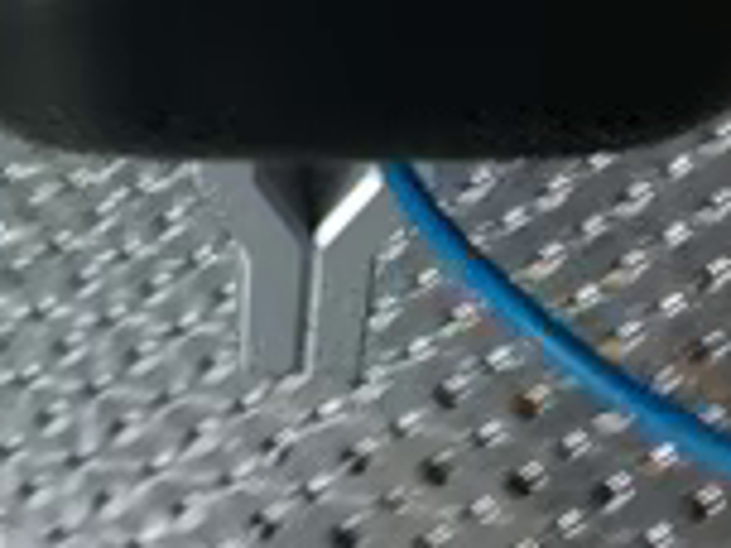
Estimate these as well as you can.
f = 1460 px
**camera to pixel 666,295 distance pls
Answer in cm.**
About 37.6 cm from the camera.

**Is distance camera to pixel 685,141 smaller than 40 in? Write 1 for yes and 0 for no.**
1

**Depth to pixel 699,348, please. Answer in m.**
Its depth is about 0.369 m.

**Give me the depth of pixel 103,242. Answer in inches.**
The depth is 15.5 in.

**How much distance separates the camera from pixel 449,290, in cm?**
Somewhere near 38.2 cm.

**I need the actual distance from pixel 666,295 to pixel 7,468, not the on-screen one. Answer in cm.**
approx 17.2 cm

